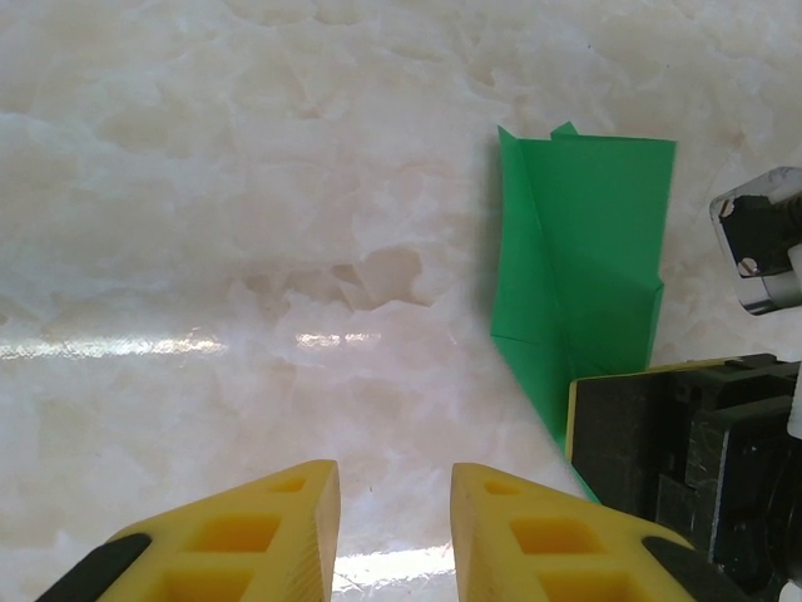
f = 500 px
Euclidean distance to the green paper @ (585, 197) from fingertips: 171 mm
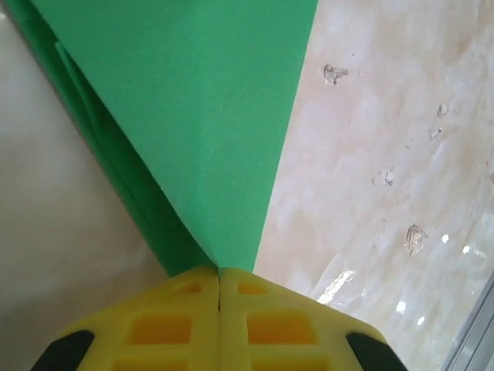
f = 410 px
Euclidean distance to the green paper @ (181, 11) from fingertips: 62 mm
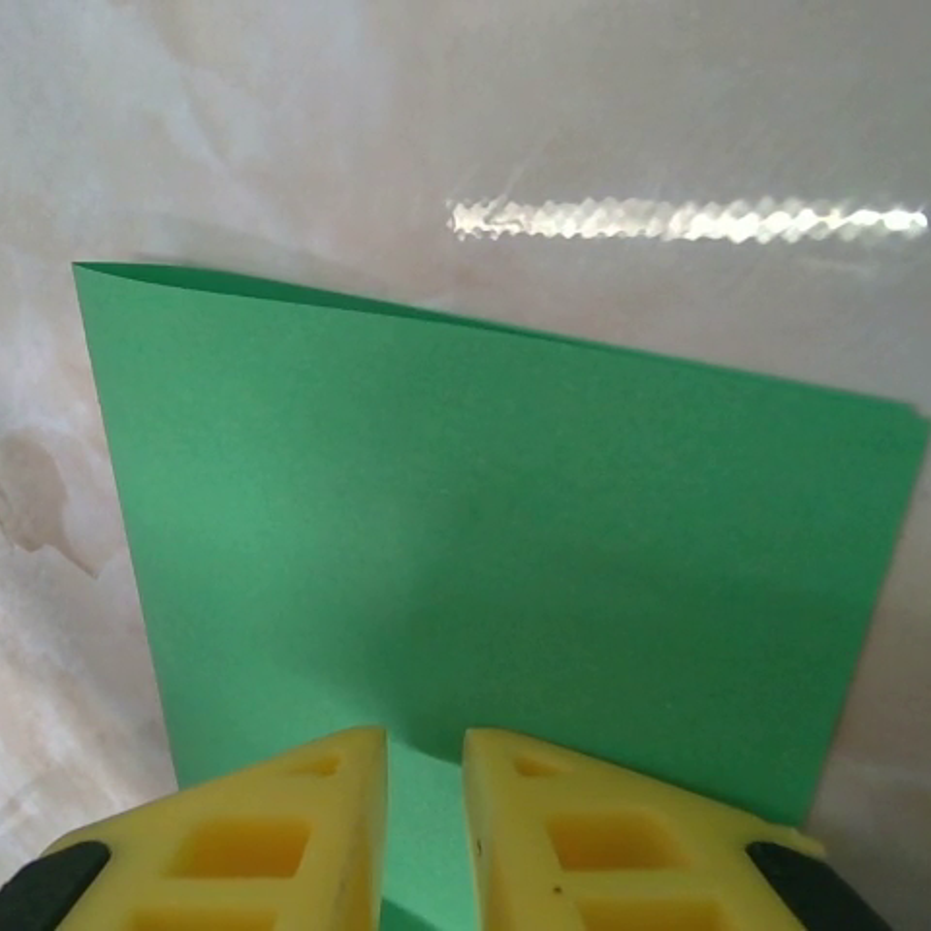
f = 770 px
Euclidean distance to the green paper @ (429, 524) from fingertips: 32 mm
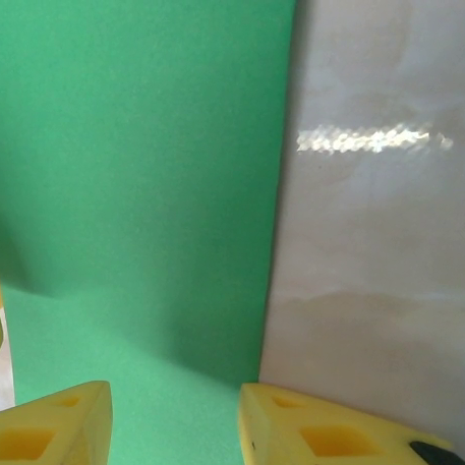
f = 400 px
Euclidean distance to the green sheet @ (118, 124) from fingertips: 65 mm
